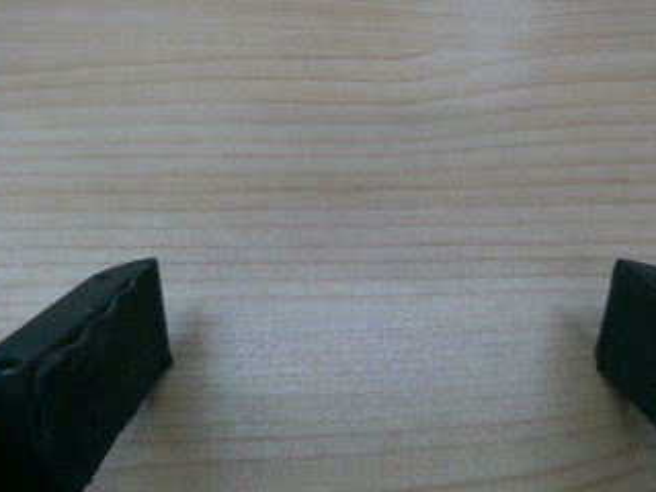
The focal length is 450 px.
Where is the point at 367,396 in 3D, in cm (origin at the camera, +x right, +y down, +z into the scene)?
(0.8, 3.1, 9.3)

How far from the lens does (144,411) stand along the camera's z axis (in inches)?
3.64

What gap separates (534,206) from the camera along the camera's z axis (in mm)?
112

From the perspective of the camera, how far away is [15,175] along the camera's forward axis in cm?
12.0

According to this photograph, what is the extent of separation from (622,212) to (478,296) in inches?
1.81

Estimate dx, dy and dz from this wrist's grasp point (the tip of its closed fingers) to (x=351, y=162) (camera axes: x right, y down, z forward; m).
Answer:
(-0.006, -0.029, 0.007)

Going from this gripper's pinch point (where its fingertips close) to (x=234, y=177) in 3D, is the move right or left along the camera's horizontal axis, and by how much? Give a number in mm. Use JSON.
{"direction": "left", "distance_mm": 37}

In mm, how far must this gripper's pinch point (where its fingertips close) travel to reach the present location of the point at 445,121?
48

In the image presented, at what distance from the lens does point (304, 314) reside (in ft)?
0.331

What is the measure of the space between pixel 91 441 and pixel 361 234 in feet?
0.227

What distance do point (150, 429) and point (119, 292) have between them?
0.120 feet

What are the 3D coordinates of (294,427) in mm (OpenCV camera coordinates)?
(-7, 37, 90)

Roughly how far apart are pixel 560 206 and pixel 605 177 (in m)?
0.017

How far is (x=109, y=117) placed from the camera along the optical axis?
129mm

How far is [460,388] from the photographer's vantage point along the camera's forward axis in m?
0.093

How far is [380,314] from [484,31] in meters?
0.102

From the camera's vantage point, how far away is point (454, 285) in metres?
0.103

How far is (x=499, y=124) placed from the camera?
0.408 ft

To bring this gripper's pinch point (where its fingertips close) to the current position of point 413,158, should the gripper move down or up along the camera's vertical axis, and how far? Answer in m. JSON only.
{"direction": "up", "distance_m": 0.030}

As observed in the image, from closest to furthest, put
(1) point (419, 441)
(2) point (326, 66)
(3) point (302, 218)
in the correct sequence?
(1) point (419, 441) → (3) point (302, 218) → (2) point (326, 66)

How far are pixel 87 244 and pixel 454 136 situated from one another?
0.326ft

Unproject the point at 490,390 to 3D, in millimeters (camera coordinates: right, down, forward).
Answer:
(34, 30, 92)

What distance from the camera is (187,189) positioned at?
11.7 centimetres

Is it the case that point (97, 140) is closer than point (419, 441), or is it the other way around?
point (419, 441)

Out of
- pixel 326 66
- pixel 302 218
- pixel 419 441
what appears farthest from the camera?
pixel 326 66

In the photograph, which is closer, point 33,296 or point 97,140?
point 33,296

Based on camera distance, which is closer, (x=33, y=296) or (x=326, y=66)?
(x=33, y=296)
